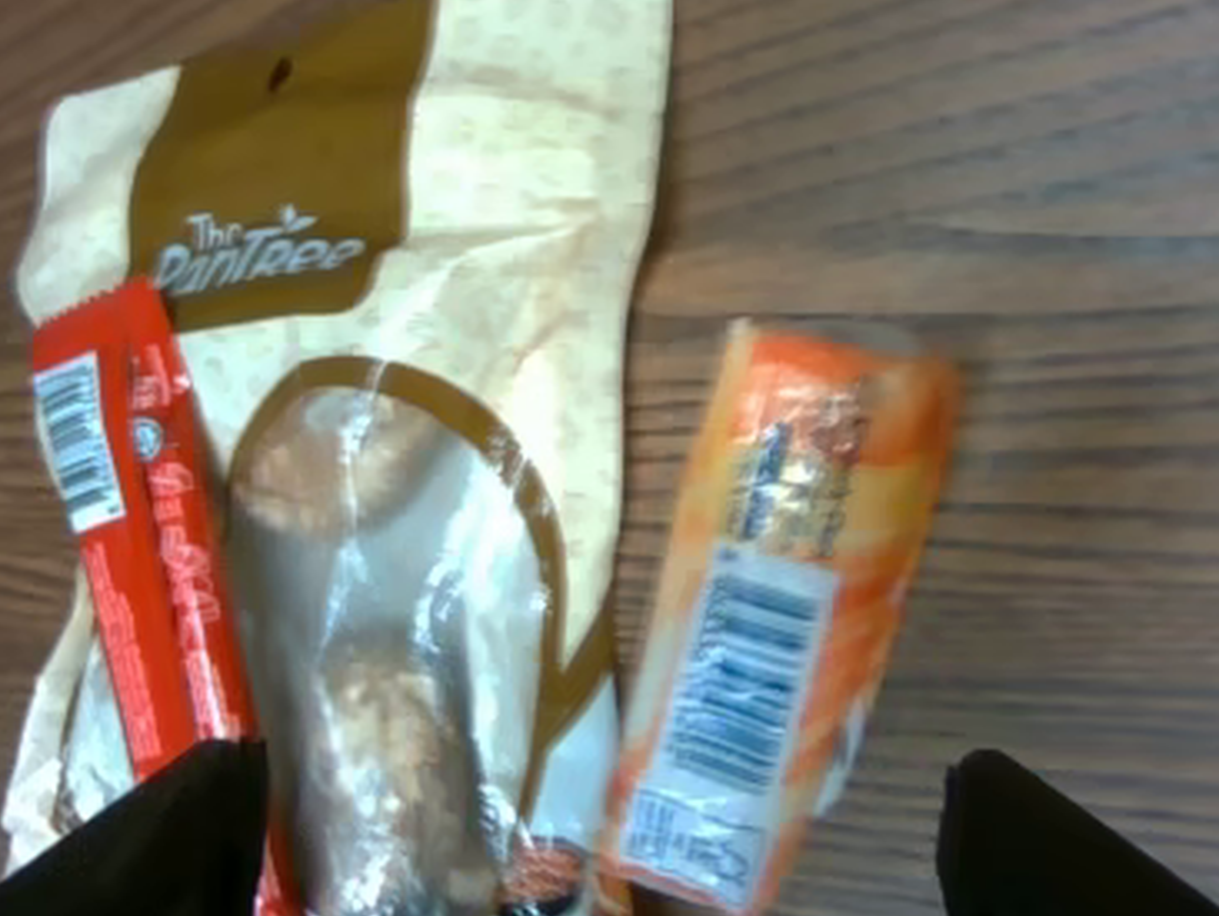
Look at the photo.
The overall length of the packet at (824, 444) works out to 7 centimetres.
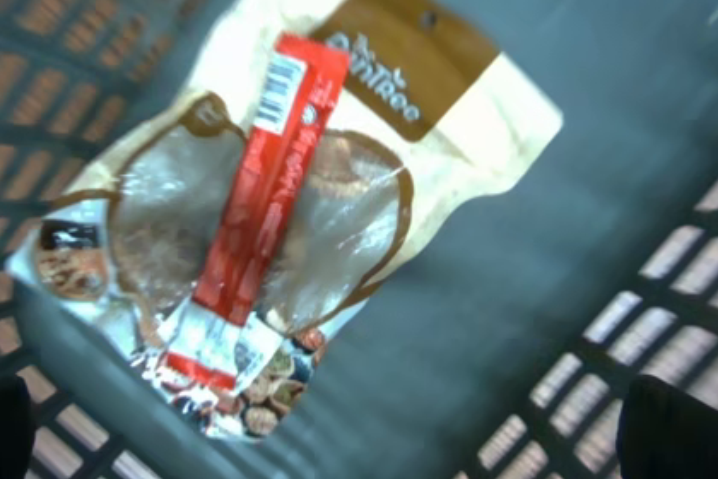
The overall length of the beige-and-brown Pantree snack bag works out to 22 centimetres.
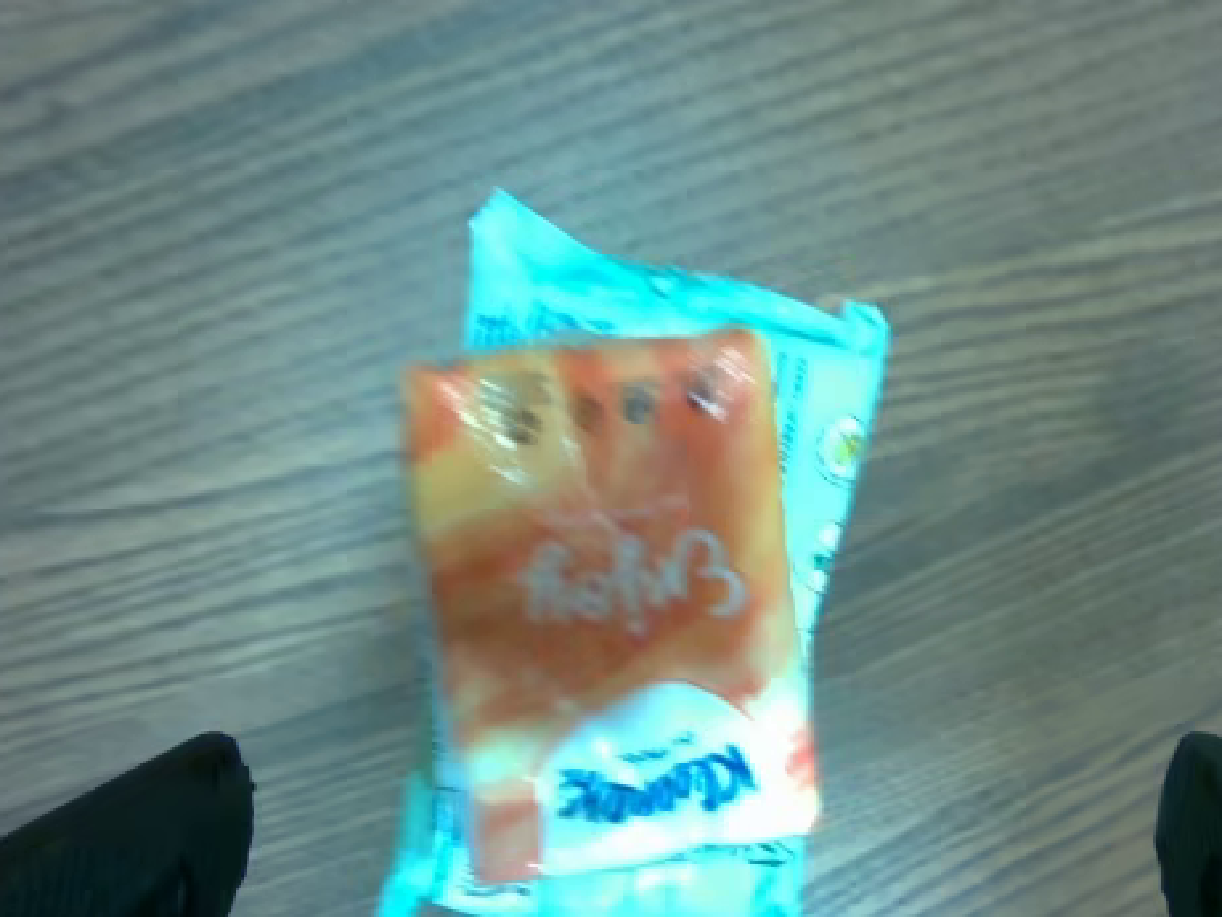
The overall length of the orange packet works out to 7 centimetres.
